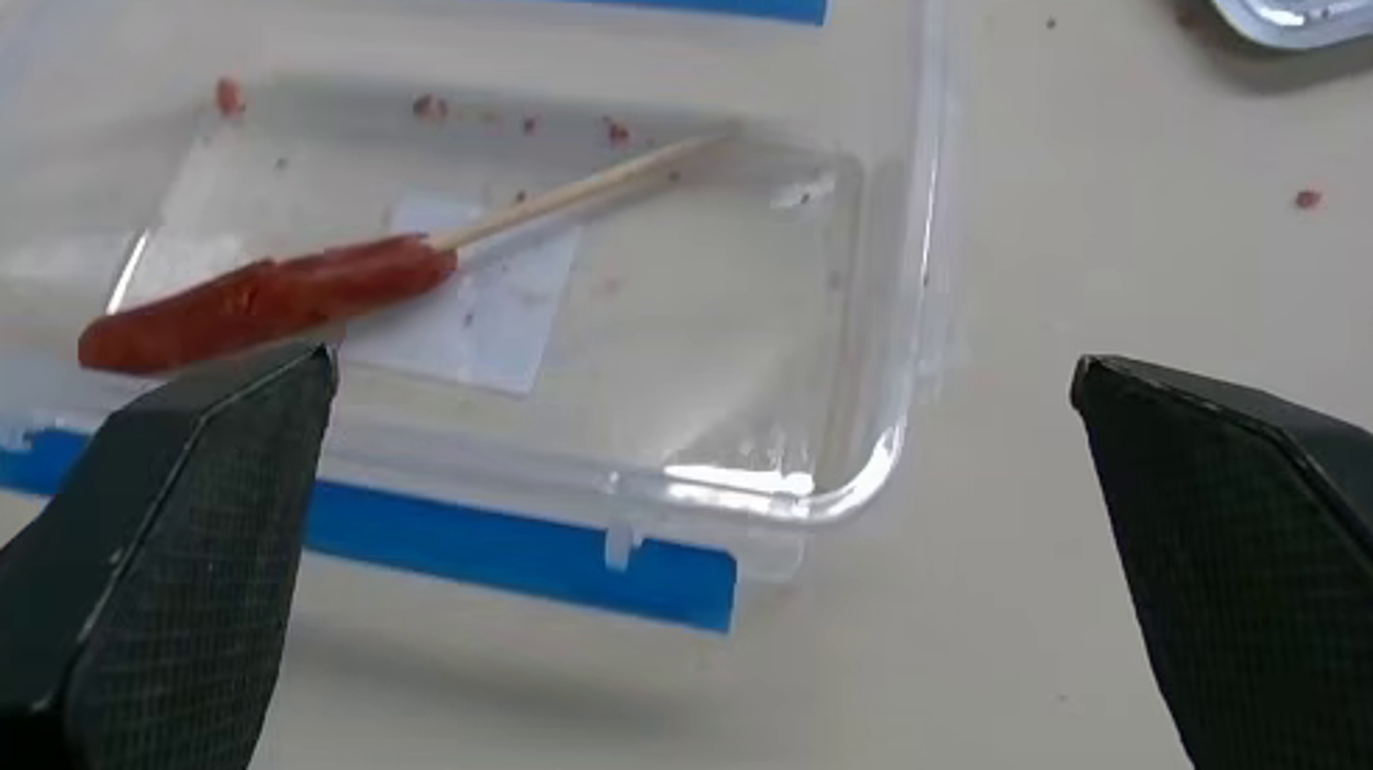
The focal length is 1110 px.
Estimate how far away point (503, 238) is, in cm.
28.8
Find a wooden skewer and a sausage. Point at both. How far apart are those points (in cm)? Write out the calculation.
Wooden skewer: at (651, 163), depth ~ 29.1 cm
Sausage: at (274, 299), depth ~ 27.2 cm
Offset in the image plane ~ 10.0 cm
Depth offset = 29.1 - 27.2 = 1.9 cm
Distance = sqrt(offset in the image plane**2 + depth offset**2) = sqrt(10.0**2 + 1.9**2) = 10.2 cm
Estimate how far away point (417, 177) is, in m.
0.30
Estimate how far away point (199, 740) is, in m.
0.07
